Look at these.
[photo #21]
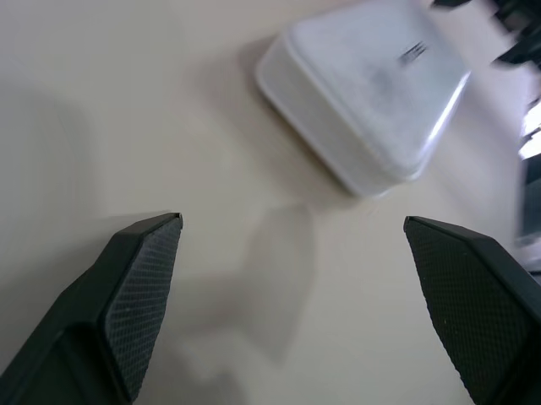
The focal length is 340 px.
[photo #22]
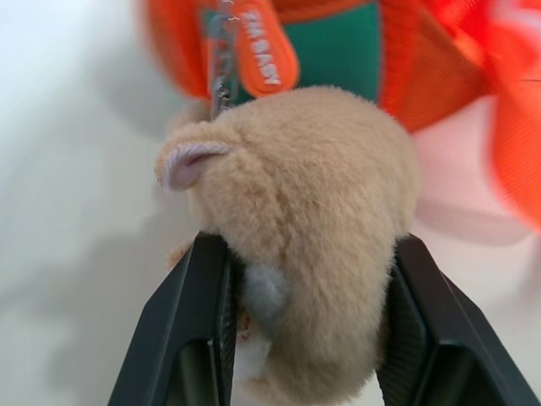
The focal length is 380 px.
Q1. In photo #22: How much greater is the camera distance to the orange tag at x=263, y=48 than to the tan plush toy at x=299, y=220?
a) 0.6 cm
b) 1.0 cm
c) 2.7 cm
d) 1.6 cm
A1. c

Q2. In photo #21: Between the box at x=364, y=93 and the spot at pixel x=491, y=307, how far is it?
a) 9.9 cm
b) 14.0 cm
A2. a

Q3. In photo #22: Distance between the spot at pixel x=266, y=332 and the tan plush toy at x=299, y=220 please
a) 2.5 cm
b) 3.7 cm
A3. a

